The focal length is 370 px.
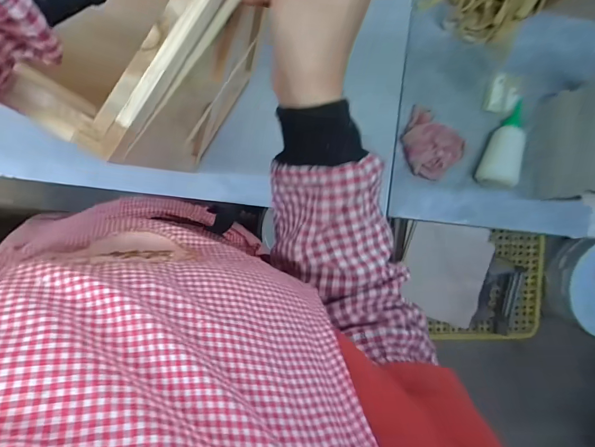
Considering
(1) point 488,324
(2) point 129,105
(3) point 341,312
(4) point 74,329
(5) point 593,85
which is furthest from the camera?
(1) point 488,324

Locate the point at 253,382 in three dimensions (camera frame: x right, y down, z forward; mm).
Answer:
(-19, 69, 160)

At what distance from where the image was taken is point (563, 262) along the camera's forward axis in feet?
3.610

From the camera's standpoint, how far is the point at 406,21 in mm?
621

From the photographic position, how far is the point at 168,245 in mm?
263

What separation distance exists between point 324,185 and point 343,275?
0.071m

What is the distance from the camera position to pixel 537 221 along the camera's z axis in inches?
25.85

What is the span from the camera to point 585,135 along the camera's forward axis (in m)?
0.582

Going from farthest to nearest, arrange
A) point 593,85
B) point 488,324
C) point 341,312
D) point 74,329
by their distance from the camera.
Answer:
point 488,324
point 593,85
point 341,312
point 74,329

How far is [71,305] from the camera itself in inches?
6.15

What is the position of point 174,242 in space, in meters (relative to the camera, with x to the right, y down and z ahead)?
(-0.090, 0.014, 0.267)

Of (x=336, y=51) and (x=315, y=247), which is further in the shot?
(x=315, y=247)

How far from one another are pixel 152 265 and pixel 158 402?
0.277 ft

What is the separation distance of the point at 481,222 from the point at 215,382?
0.634m

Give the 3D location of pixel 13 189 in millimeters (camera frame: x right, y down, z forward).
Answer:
(-904, -109, 1162)

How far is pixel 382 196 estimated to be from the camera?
2.144 feet

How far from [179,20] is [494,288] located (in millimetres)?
1155

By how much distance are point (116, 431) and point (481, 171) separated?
67.1 centimetres

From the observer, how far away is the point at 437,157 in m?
0.627

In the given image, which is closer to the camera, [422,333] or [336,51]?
[336,51]

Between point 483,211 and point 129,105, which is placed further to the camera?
point 483,211

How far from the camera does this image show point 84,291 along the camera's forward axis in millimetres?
162

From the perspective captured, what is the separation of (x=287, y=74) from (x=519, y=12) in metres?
0.566
